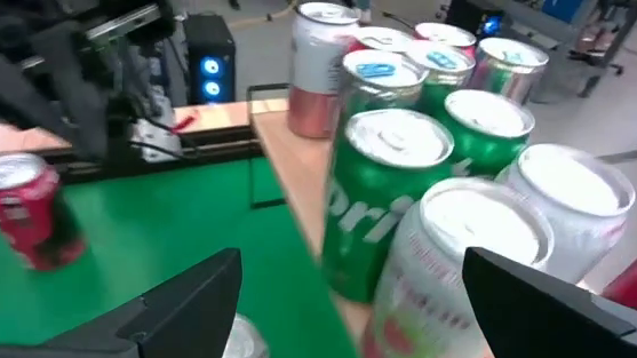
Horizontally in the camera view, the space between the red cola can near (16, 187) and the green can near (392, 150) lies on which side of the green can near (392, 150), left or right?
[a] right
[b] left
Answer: b
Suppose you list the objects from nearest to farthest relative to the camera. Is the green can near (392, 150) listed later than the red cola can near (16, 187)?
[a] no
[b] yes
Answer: a
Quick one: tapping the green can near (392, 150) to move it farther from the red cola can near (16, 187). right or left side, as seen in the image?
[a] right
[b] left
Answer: b
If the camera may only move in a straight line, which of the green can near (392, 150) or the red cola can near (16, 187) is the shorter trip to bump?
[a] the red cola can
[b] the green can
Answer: b
